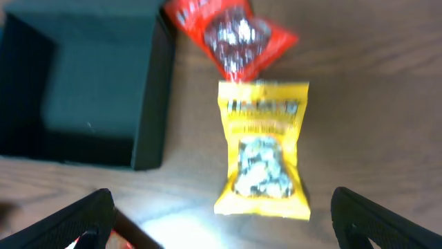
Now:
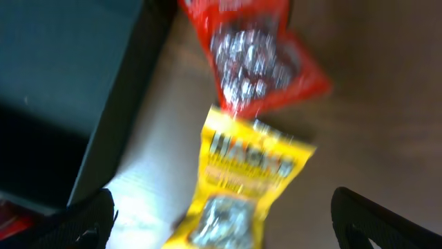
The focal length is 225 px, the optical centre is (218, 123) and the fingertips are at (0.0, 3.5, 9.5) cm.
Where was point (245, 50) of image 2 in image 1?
[228, 33]
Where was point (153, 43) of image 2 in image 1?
[167, 53]
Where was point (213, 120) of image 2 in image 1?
[224, 89]
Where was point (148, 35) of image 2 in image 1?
[162, 44]
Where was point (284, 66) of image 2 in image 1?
[260, 35]
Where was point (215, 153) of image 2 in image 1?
[232, 111]
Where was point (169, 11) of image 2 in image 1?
[172, 33]
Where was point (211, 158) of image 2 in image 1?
[231, 116]
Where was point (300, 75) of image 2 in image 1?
[272, 37]
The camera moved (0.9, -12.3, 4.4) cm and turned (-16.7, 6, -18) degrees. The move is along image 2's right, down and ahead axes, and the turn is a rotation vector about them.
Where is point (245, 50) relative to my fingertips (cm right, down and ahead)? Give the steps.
Match in image 1: (228, 33)
Lens distortion: small
Corrected for the turn = (228, 33) rotated by (16.7, -6, 18) degrees = (248, -48)
Shift in y = -48 - 50 = -98 px
Pixels from centre = -48 - 123 = -171 px
Depth = (focal length × move down - pixels from centre × move ahead) / shift = (225 × (-12.3) - (-171) × 4.4) / (-98) = (-2767.5 - (-752.4)) / (-98) = -2015.1 / (-98) = 20.6 cm
Right of the camera = (x - centre x) × depth / focal length = (245 - 218) × 20.6 / 225 = 2.5 cm
Down from the camera = (y - centre y) × depth / focal length = (50 - 123) × 20.6 / 225 = -6.7 cm
From the fingertips = (right, down, depth) - fingertips = (2.5, -6.7, 20.6) - (0.0, 3.5, 9.5) = (2.5, -10.2, 11.1) cm
Would the fingertips close on that exact spot? no
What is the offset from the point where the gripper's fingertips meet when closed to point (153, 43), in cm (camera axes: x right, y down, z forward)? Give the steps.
Match in image 1: (167, 53)
Lens distortion: small
Corrected for the turn = (167, 53) rotated by (16.7, -6, 18) degrees = (172, -51)
Shift in y = -51 - 43 = -94 px
Pixels from centre = -51 - 123 = -174 px
Depth = (focal length × move down - pixels from centre × move ahead) / shift = (225 × (-12.3) - (-174) × 4.4) / (-94) = (-2767.5 - (-765.6)) / (-94) = -2001.9 / (-94) = 21.3 cm
Right of the camera = (x - centre x) × depth / focal length = (153 - 218) × 21.3 / 225 = -6.2 cm
Down from the camera = (y - centre y) × depth / focal length = (43 - 123) × 21.3 / 225 = -7.6 cm
From the fingertips = (right, down, depth) - fingertips = (-6.2, -7.6, 21.3) - (0.0, 3.5, 9.5) = (-6.2, -11.1, 11.8) cm
Would the fingertips close on that exact spot? no
